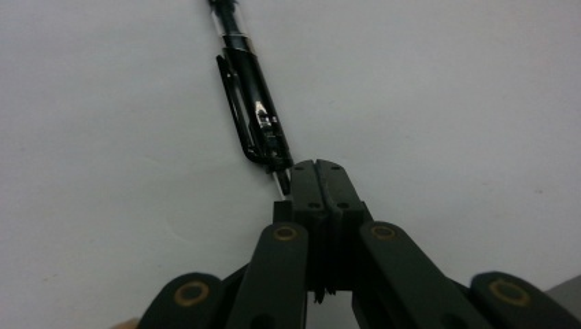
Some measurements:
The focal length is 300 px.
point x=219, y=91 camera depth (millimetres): 129
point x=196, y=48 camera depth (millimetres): 130
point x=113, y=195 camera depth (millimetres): 121
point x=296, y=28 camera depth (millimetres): 135
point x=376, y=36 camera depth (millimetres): 138
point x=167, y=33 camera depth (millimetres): 130
